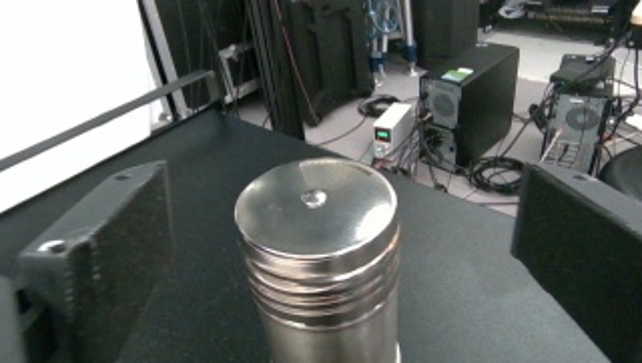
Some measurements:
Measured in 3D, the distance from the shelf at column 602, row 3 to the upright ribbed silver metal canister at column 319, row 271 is 2.90 meters.
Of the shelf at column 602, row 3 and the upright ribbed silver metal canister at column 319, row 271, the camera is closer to the upright ribbed silver metal canister.
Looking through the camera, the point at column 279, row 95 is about 1.33 meters away.
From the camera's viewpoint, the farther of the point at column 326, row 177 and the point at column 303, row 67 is the point at column 303, row 67.
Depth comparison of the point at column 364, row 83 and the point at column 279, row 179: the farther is the point at column 364, row 83.
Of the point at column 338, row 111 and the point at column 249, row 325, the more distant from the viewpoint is the point at column 338, row 111.
